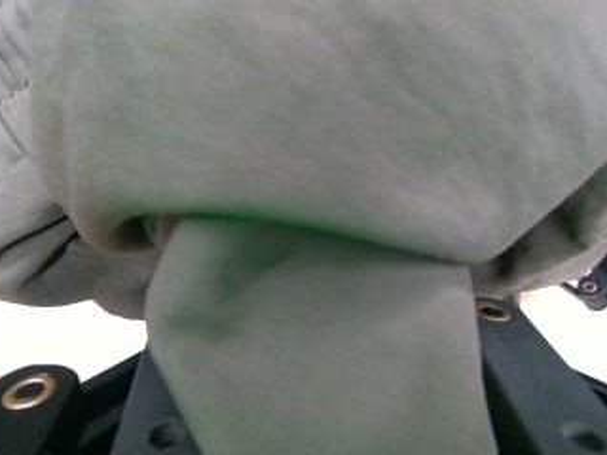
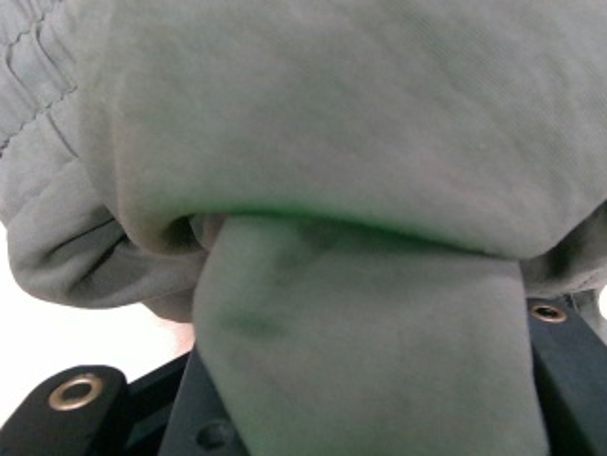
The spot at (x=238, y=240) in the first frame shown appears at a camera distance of 0.06 m.
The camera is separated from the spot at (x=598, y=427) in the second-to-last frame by 0.06 m.
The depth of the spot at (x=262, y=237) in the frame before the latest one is 0.06 m.
